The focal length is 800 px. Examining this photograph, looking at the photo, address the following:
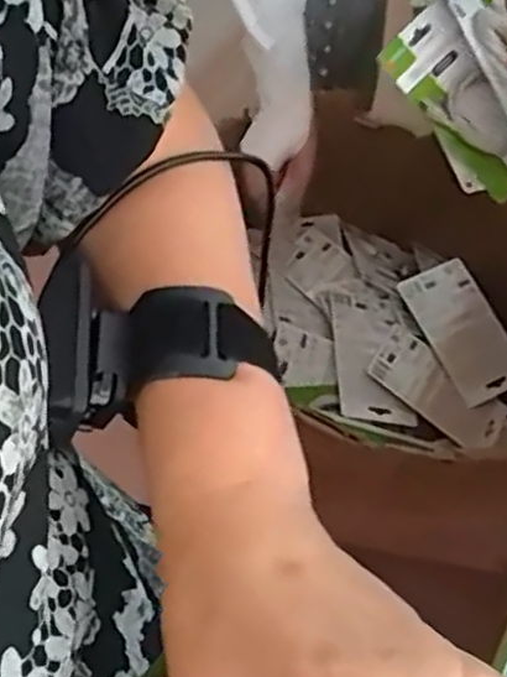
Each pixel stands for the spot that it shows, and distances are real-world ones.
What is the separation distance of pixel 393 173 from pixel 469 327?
226 millimetres

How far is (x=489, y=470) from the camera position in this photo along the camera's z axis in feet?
2.37

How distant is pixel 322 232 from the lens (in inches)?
44.04

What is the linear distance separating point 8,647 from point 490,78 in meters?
0.71

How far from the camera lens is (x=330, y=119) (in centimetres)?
108.6

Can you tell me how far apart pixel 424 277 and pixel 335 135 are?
0.742ft

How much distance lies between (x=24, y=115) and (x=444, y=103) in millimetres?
600

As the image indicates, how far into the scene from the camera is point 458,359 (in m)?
1.03

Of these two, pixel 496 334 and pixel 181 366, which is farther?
pixel 496 334

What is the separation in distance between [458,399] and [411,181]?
0.973ft

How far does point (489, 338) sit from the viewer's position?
1.05m

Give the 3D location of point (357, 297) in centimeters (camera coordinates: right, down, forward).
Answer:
(13.6, -5.2, 105.6)

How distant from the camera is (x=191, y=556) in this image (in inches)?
9.27

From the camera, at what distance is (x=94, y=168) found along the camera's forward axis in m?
0.30

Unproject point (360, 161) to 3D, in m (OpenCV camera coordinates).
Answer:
(0.144, -0.238, 1.106)

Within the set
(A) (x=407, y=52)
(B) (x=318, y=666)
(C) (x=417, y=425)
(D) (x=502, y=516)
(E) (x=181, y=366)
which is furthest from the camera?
(C) (x=417, y=425)

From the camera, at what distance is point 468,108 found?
784 millimetres

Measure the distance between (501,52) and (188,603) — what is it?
682 millimetres

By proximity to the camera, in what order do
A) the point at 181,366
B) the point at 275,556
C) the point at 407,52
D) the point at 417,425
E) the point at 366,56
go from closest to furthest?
the point at 275,556
the point at 181,366
the point at 407,52
the point at 417,425
the point at 366,56

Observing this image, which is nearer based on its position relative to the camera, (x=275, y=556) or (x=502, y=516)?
(x=275, y=556)

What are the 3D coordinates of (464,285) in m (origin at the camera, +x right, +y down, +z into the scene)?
(0.277, -0.069, 1.075)

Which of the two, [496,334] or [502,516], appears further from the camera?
[496,334]

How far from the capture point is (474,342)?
1.05 metres
